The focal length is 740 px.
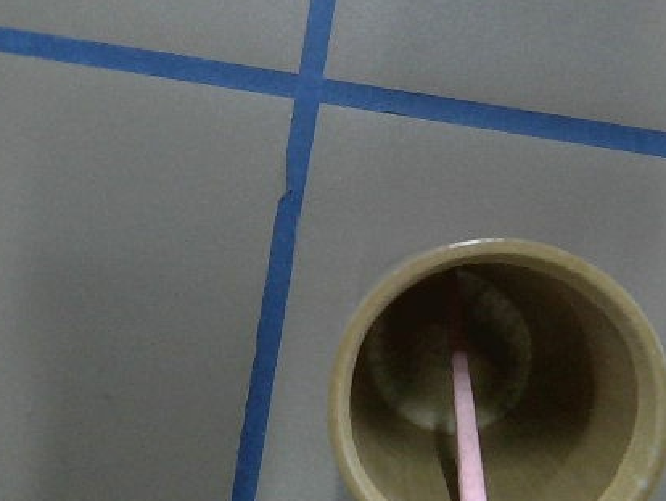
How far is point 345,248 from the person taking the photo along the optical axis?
30.6 centimetres

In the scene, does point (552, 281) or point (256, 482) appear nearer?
point (552, 281)

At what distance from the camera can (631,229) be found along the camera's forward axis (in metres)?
0.300

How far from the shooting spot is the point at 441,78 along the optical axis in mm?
306

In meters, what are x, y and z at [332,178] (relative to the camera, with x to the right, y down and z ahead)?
(0.000, -0.030, 0.307)

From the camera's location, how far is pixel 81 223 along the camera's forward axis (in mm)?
312

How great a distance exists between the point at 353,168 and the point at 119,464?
15.6 centimetres

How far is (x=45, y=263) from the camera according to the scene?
1.025 ft

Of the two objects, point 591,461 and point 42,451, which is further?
point 42,451

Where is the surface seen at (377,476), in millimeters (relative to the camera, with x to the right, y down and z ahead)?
(12, 59, 192)

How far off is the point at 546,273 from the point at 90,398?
0.207 m

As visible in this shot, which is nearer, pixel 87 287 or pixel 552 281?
pixel 552 281

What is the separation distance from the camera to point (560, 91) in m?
0.303

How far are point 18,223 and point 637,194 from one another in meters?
0.254

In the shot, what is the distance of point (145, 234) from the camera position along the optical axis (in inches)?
12.22

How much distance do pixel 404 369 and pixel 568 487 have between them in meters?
0.104

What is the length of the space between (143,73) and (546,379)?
0.661 feet

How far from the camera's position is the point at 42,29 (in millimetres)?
315

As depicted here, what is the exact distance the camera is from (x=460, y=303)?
0.291 meters

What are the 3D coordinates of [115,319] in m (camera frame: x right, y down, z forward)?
(-0.090, 0.029, 0.310)
